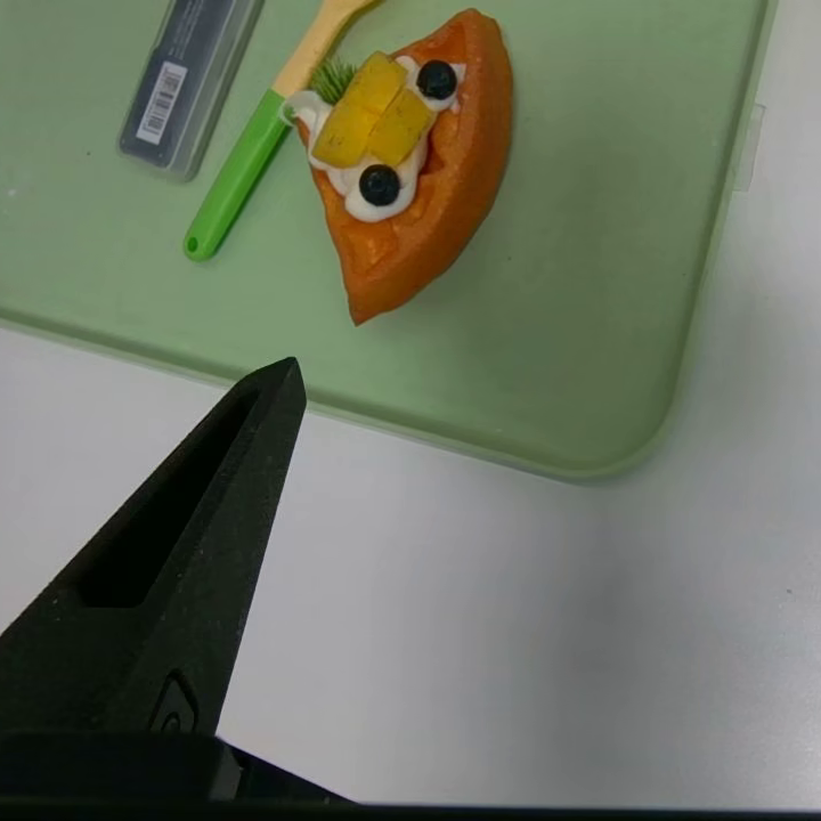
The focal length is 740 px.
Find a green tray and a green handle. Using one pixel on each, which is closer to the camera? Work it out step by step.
Green tray: at (520, 368), depth ~ 27.1 cm
Green handle: at (246, 161), depth ~ 29.9 cm
Compare the depths: 27.1 < 29.9
Closer: green tray
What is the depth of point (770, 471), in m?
0.244
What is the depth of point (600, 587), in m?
0.258
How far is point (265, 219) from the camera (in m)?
0.308
